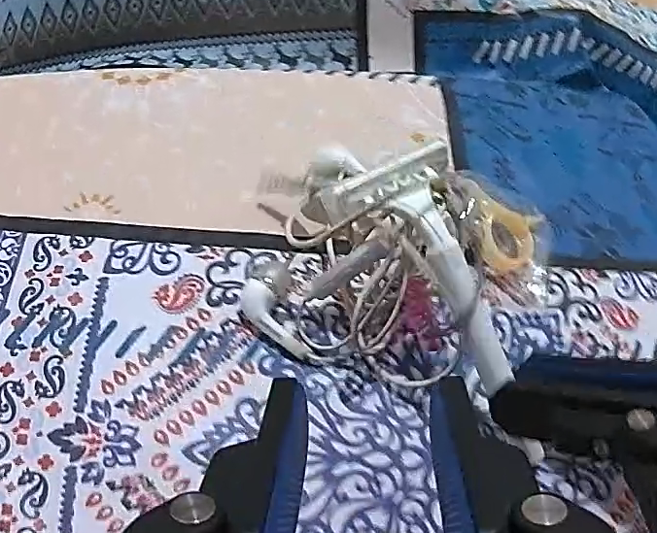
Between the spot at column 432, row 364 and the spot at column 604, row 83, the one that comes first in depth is the spot at column 432, row 364.
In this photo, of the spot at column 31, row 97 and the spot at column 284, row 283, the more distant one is the spot at column 31, row 97.
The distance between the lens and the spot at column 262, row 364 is 186 mm.
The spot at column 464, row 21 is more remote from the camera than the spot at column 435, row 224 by 155 mm.
